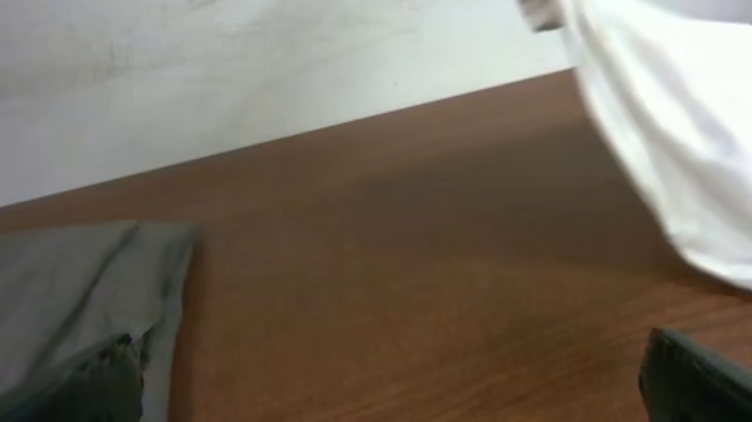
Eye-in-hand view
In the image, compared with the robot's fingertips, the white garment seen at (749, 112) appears higher.
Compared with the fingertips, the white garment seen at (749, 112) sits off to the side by 0.188 metres to the right.
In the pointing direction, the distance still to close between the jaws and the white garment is 0.183 metres.
